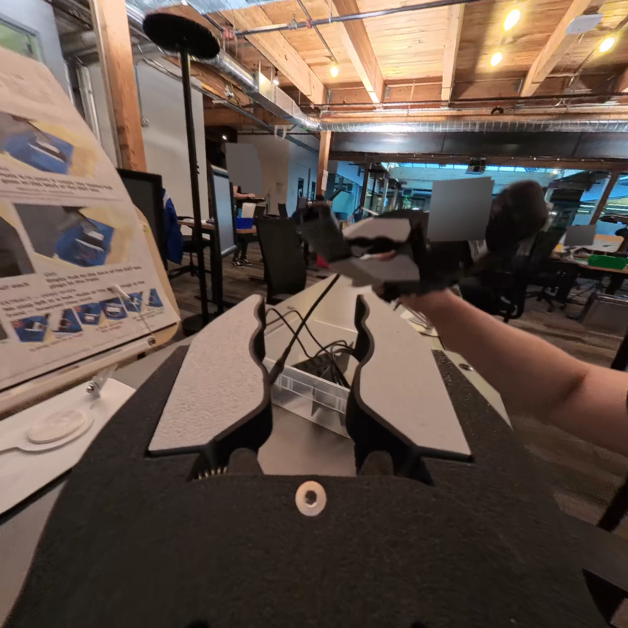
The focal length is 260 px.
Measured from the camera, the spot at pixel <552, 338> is 2.84 metres away.
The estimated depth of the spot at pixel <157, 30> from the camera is 1.46 metres.
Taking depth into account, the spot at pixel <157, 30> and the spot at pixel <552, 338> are 4.14 metres apart.
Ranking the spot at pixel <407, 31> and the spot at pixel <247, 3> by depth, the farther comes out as the spot at pixel <407, 31>.
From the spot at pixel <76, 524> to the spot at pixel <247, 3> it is 3.47 metres.
